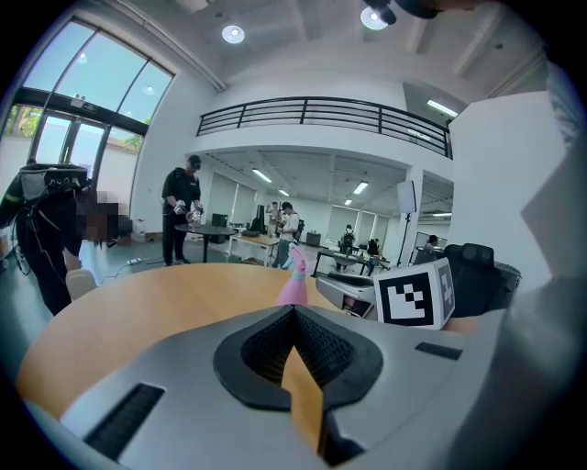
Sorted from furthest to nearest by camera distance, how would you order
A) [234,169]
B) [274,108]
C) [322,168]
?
[234,169], [322,168], [274,108]

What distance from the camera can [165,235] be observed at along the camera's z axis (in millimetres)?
1497

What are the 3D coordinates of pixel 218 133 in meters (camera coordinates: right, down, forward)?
(-1.618, -2.226, 2.367)

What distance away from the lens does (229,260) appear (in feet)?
8.937

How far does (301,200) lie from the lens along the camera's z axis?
5.359 m

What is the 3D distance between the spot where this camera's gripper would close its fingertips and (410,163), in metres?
2.612

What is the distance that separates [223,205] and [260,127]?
126.02 inches

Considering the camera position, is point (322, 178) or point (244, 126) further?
point (322, 178)

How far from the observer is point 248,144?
7.335 feet

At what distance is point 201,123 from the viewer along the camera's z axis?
2616 mm

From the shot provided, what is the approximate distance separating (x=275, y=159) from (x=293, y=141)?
127.7 centimetres

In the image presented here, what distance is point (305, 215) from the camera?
544.0cm

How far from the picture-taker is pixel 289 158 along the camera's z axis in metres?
2.990

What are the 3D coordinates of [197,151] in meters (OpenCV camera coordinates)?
(-2.241, -1.998, 2.545)

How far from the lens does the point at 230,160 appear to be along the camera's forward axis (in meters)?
3.571

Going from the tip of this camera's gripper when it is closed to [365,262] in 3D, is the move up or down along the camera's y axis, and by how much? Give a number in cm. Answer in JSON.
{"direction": "down", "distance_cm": 36.0}

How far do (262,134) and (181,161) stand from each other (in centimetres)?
225.8

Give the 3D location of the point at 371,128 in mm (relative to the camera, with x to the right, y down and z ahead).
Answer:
(1342, -1851, 1838)

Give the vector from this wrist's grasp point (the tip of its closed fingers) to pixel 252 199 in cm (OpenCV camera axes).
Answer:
(-168.8, -156.2, 532.2)

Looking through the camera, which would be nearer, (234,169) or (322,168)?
(322,168)

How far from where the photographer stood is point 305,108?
2.042 metres

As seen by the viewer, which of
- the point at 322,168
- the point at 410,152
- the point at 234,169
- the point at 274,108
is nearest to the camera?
the point at 410,152

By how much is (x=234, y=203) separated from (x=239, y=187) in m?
0.640

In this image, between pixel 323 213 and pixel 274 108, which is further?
pixel 323 213

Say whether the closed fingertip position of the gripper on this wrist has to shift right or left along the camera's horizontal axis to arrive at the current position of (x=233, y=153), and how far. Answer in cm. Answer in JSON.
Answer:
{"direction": "left", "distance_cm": 156.4}

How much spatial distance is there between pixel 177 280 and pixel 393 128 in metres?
3.268

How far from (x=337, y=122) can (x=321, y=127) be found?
1.327 feet
